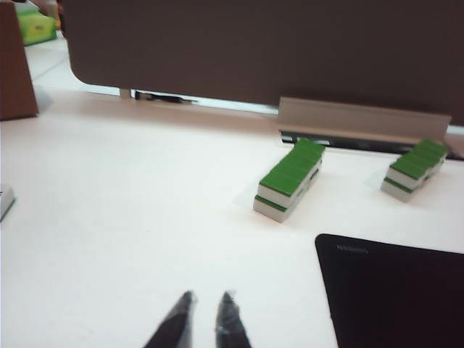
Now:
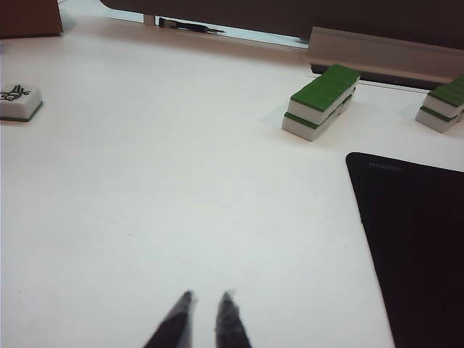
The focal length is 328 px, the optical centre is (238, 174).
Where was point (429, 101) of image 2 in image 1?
[391, 172]
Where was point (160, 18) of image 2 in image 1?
[136, 91]
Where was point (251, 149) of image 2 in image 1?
[222, 237]
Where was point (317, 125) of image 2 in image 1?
[285, 208]
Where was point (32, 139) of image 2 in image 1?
[2, 244]
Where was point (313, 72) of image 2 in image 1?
[283, 141]
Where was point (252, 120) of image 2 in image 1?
[224, 202]
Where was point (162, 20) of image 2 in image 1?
[137, 93]
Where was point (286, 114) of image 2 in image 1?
[257, 197]
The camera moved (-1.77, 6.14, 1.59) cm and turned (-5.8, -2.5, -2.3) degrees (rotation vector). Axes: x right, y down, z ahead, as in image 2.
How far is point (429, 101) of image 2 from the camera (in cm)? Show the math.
In image 1: (391, 172)
Lens distortion: small
Corrected for the turn = (391, 172) rotated by (5.8, 2.5, 2.3) degrees = (410, 145)
Parallax in y = 145 - 101 = 44 px
Pixels from centre = 145 - 174 = -29 px
Depth = (focal length * move down - pixels from centre * move ahead) / parallax = (328 * 6.14 - (-29) * 1.59) / 44 = (2013.92 - (-46.11)) / 44 = 2060.03 / 44 = 46.8 cm
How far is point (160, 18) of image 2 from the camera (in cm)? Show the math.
In image 1: (136, 91)
Lens distortion: small
Corrected for the turn = (136, 91) rotated by (5.8, 2.5, 2.3) degrees = (153, 52)
Parallax in y = 52 - 18 = 34 px
Pixels from centre = 52 - 174 = -122 px
Depth = (focal length * move down - pixels from centre * move ahead) / parallax = (328 * 6.14 - (-122) * 1.59) / 34 = (2013.92 - (-193.98)) / 34 = 2207.9 / 34 = 64.9 cm
